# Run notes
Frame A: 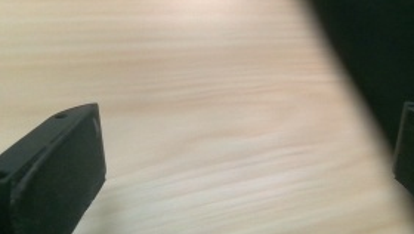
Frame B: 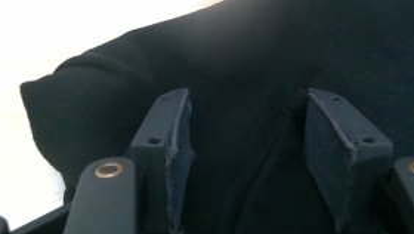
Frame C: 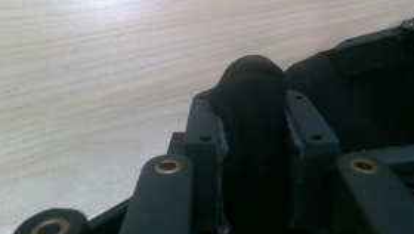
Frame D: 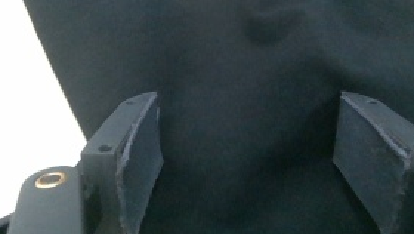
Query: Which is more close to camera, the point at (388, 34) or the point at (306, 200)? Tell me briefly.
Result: Going with the point at (306, 200).
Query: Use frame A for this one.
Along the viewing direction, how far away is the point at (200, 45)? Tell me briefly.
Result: The point at (200, 45) sits about 17.0 cm away.
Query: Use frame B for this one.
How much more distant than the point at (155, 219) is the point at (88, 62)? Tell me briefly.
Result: That's about 3.4 cm.
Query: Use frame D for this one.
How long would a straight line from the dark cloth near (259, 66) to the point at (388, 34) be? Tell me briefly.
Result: That's roughly 5.8 cm.
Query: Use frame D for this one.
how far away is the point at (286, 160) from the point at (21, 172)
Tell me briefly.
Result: My estimate is 8.5 cm.
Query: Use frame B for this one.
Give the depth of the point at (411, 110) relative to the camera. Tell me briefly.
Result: 12.9 cm or so.
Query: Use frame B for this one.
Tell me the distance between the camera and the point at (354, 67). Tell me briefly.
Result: Close to 14.1 cm.
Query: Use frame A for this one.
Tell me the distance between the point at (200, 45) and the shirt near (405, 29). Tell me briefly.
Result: Just about 13.8 cm.
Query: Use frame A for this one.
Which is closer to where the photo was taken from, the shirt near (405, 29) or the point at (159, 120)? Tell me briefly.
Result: The point at (159, 120) is nearer the lens.
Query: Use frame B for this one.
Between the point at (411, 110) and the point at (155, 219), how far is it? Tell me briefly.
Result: I get 11.2 cm.
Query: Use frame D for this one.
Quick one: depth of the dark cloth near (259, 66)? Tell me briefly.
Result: I'd estimate 11.5 cm.
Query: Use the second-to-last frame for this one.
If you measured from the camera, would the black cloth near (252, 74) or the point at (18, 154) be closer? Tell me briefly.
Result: the black cloth near (252, 74)
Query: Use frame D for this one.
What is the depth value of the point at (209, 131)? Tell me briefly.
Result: The depth is 10.4 cm.
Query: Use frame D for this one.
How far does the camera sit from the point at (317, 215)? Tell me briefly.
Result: Roughly 9.9 cm.
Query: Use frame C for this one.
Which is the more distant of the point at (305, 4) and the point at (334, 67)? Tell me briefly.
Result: Farther: the point at (305, 4)
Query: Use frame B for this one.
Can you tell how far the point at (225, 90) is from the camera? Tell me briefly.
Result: About 12.5 cm.
